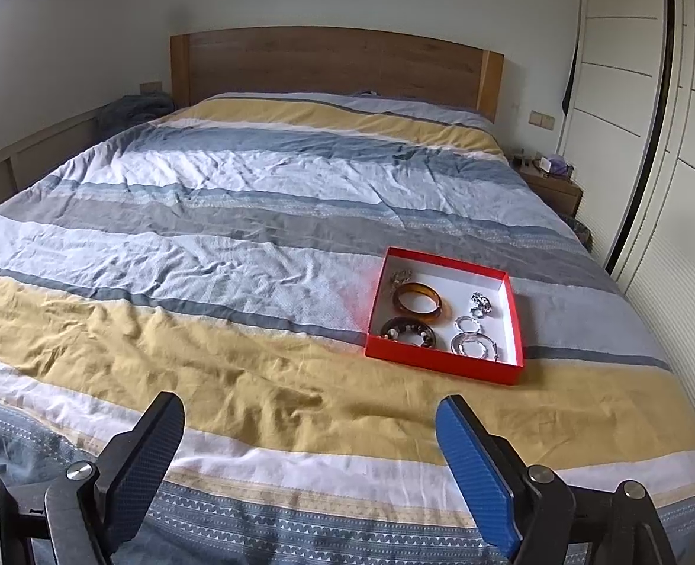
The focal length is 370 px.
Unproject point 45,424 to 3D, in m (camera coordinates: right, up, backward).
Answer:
(-0.337, -0.159, -0.284)

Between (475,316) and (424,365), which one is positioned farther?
(475,316)

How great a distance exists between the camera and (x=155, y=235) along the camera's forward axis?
2.043ft

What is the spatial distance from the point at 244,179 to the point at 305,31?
4.255 feet

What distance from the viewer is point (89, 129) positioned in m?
1.623

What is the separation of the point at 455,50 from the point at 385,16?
1.335 ft

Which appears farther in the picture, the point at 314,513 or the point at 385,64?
the point at 385,64

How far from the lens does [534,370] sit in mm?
442

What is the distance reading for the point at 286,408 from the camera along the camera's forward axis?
1.210 feet

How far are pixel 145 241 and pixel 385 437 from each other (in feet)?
1.785

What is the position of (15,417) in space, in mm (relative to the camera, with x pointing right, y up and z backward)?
(-367, -149, -259)

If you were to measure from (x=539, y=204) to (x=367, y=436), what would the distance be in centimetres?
95.4

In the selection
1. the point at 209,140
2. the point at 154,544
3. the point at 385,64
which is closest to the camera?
the point at 154,544

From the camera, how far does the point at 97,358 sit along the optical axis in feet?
1.232

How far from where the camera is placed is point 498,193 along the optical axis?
3.373 ft

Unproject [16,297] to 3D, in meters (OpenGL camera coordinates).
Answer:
(-0.553, -0.018, -0.428)

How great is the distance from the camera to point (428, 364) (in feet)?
1.419

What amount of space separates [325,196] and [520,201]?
1.938 ft

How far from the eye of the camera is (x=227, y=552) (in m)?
0.233

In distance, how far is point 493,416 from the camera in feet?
1.241

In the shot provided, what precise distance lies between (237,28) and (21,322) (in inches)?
75.68

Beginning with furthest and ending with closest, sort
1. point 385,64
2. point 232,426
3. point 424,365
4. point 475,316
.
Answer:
point 385,64
point 475,316
point 424,365
point 232,426

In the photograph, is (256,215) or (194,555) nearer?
(194,555)
